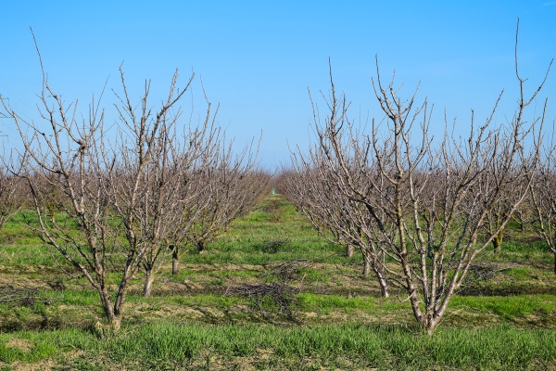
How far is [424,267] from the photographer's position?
16.8 ft

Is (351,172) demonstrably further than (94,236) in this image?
Yes

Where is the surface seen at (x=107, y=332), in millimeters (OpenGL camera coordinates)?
(-1884, -1619, -5383)

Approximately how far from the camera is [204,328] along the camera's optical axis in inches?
221

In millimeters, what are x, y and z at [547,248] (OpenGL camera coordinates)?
(7988, -1856, -14492)

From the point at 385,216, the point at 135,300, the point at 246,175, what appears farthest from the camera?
the point at 246,175

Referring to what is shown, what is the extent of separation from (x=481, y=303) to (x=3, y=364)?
7.21m

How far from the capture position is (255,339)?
5.23 metres

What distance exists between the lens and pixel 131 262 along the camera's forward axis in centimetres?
545

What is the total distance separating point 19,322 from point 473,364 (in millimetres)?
6129

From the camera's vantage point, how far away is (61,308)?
7.67 metres

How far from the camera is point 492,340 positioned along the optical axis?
17.0 ft

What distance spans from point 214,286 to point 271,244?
463cm

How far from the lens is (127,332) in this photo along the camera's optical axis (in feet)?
17.9

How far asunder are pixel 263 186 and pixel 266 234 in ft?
38.5

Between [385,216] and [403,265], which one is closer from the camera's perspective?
[403,265]

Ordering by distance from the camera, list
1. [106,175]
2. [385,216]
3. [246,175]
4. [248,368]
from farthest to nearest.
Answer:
[246,175], [385,216], [106,175], [248,368]

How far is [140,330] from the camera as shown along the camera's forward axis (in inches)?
213

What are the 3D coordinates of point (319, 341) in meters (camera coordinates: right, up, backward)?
(0.44, -1.65, -5.15)

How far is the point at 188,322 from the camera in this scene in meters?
6.78

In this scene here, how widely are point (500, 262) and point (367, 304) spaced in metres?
5.91

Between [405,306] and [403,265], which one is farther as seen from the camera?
[405,306]

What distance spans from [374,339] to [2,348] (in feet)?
12.5
